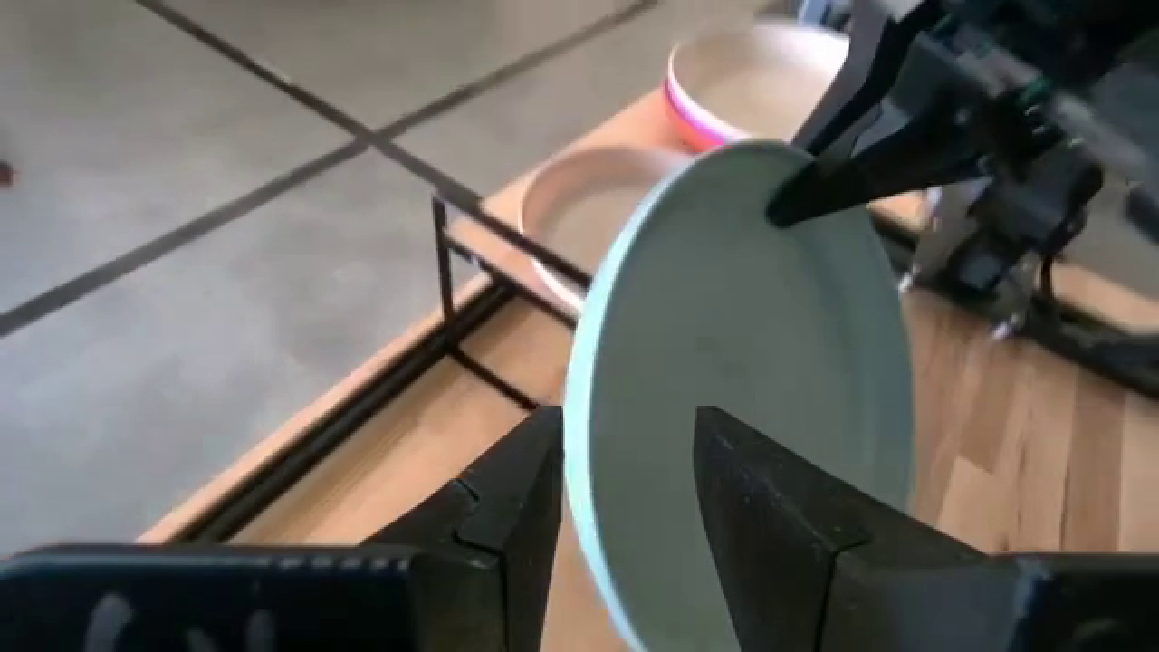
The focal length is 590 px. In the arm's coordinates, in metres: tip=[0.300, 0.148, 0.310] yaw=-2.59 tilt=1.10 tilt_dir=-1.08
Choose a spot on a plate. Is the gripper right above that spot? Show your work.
Plate: at (761, 363)
Going straight down, the gripper lands at: (601, 537)
Gap right in the image ≈ 0.067 m
Gap up in the image ≈ 0.083 m
Image right, in the arm's axes = (cos(yaw), sin(yaw)) = (cos(-2.59), sin(-2.59)) = (-0.852, -0.524)
Image up, in the arm's axes = (-sin(yaw), cos(yaw)) = (0.524, -0.852)
Move = gap right · image right + gap up · image up = 0.067 · (-0.852, -0.524) + 0.083 · (0.524, -0.852) = (-0.014, -0.106) m
Goal = tip + move = (0.300, 0.148) + (-0.014, -0.106) = (0.286, 0.042) m
Distance to move = √((-0.014)² + (-0.106)²) = 0.107 m
Lined up (within 0.02 m)? 0.107 ≥ 0.02, so no
